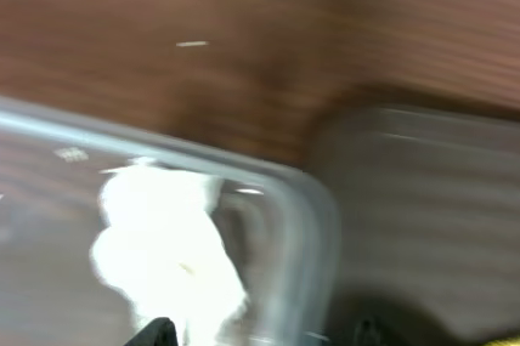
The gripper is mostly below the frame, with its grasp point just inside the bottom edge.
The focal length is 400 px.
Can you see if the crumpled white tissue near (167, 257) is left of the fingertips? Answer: Yes
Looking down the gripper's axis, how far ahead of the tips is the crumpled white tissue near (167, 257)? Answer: ~10.8cm
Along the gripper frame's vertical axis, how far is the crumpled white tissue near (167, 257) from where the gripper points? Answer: Down: 5.2cm
